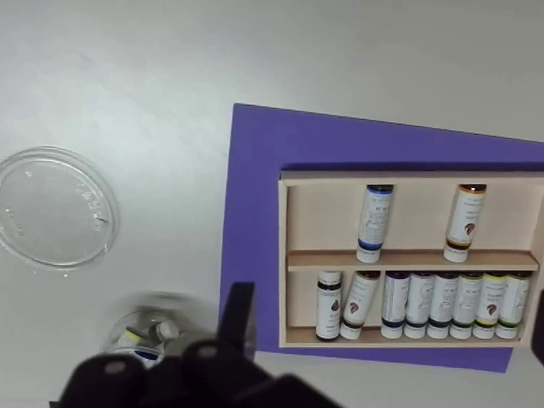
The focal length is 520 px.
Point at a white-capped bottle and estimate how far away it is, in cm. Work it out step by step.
Pixel: (378, 193)
Opposite edges: (366, 263), (380, 184)
Span in pixels = √((380 - 366)² + (263 - 184)²) = 80 px
Actual span ≈ 7.8 cm
Distance from the camera = focal length × actual span / span in pixels = 520 × 7.8 / 80 = 50.7 cm
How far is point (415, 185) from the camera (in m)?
0.484
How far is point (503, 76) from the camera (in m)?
0.449
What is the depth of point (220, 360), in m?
0.112
